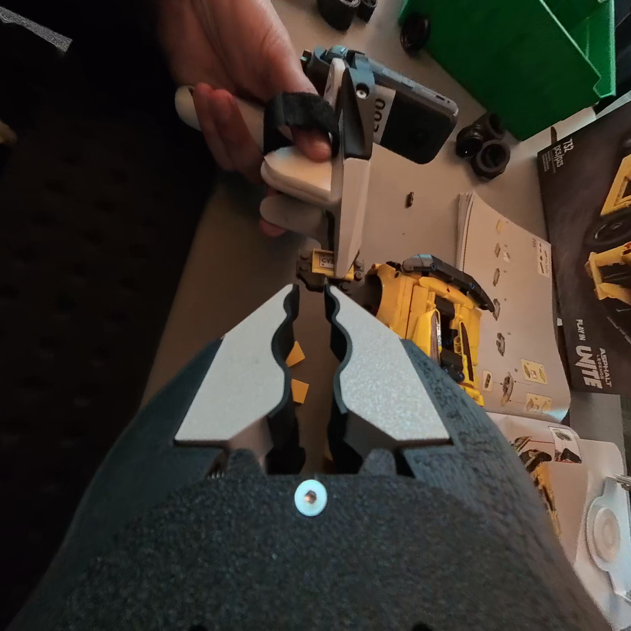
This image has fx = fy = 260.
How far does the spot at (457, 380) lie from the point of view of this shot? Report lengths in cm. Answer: 20.2cm
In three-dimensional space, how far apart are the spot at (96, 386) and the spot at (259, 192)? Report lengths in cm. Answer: 18.3cm
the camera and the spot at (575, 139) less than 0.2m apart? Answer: no
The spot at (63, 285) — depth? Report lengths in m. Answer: 0.149m
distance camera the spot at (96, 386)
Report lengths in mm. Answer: 149mm
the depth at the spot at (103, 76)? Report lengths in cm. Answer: 17.3cm
